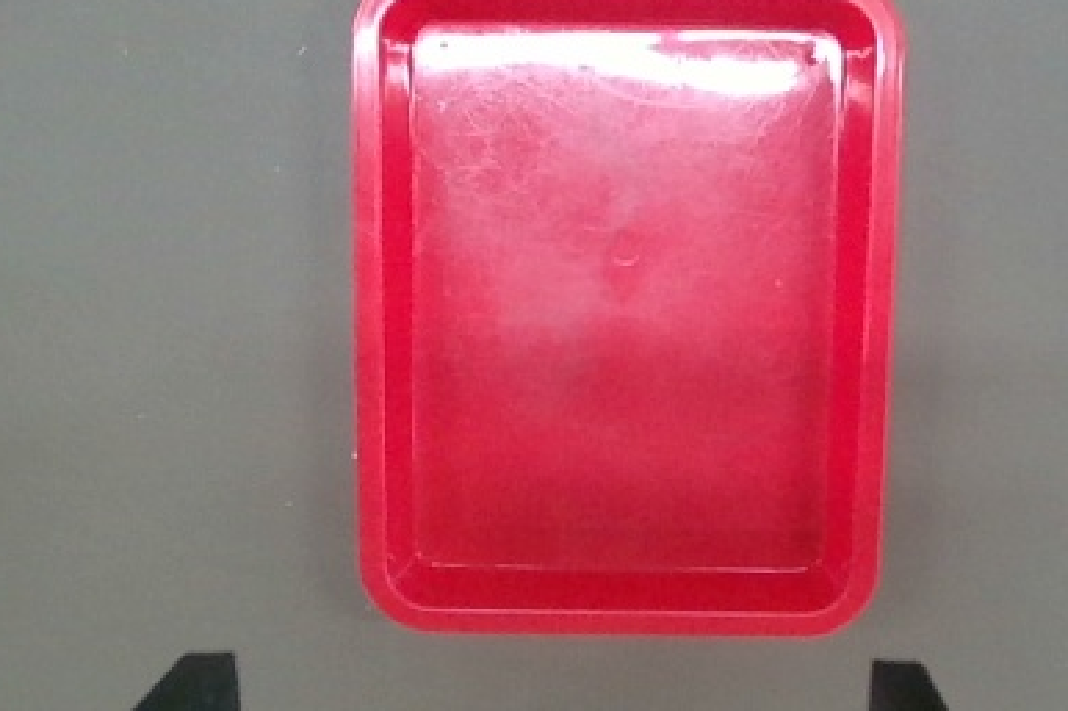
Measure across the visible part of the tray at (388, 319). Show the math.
Actual size: about 26.5 cm
Edges: (356, 296), (893, 305)
Size in pixels = sqrt((893 - 356)^2 + (305 - 296)^2) = 537 px
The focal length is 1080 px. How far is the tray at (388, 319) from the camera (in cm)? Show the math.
Distance = focal length * actual size / size in pixels = 1080 * 26.5 / 537 = 53.3 cm
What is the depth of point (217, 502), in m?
0.567
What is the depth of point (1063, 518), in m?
0.573
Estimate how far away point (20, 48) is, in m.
0.537
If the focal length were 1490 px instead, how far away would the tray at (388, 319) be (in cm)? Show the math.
Distance = focal length * actual size / size in pixels = 1490 * 26.5 / 537 = 73.5 cm
